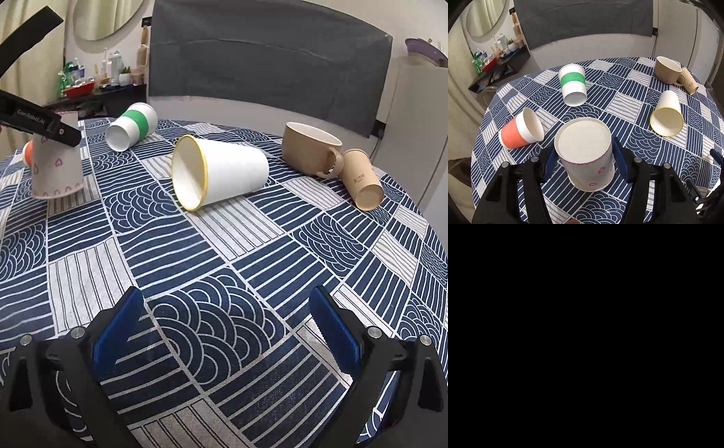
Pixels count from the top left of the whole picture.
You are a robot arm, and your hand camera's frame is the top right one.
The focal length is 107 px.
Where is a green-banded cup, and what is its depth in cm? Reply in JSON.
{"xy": [572, 84], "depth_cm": 22.1}
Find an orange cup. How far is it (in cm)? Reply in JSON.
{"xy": [520, 131], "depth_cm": 15.9}
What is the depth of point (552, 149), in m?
0.092
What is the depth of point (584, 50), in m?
0.821
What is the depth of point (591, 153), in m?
0.083
